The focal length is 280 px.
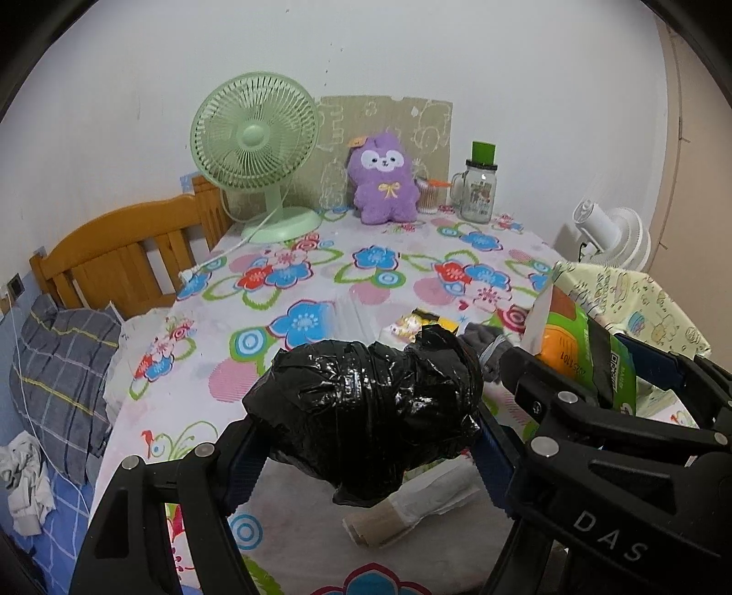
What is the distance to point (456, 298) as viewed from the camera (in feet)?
1.167

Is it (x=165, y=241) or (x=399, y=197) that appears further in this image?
(x=165, y=241)

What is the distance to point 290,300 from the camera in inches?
14.09

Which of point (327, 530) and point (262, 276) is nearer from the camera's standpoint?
point (327, 530)

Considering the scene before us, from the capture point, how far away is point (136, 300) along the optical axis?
672 mm

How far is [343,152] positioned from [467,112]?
333mm

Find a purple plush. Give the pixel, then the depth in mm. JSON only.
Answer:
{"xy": [384, 179], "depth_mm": 523}

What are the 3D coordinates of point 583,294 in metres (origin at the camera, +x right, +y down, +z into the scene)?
(0.185, -0.022, 0.192)

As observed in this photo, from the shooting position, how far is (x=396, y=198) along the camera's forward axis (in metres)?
0.534

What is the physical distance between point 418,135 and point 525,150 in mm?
324

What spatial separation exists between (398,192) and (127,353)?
633 mm

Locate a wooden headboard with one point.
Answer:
(123, 256)

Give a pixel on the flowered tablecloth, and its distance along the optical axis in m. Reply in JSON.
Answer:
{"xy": [293, 283], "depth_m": 0.391}

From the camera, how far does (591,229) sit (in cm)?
59.9

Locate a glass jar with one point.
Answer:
(477, 192)

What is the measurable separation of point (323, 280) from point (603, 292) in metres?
0.374

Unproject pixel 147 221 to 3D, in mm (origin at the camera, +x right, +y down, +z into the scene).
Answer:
(-587, -262, 541)

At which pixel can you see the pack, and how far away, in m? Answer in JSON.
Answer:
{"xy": [567, 339], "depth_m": 0.099}

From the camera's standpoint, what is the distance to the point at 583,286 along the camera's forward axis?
0.805 ft

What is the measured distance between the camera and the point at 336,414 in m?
0.075

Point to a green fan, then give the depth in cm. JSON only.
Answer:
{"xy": [256, 150], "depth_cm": 35.9}

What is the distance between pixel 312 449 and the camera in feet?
0.245

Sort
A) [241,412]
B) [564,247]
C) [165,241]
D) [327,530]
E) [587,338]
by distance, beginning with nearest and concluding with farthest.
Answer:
[587,338] → [327,530] → [241,412] → [165,241] → [564,247]
